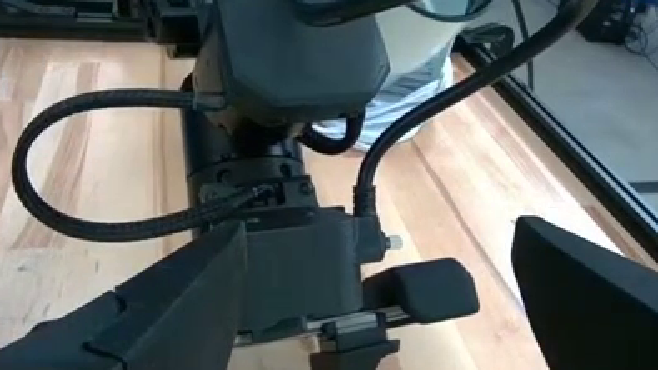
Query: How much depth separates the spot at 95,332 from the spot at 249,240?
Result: About 11.4 cm further away.
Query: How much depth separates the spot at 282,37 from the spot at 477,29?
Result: About 46.2 cm further away.
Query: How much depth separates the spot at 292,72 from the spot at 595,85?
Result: About 255.5 cm further away.
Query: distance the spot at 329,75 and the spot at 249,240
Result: approx 6.0 cm
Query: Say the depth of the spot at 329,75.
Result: 17.9 cm from the camera.
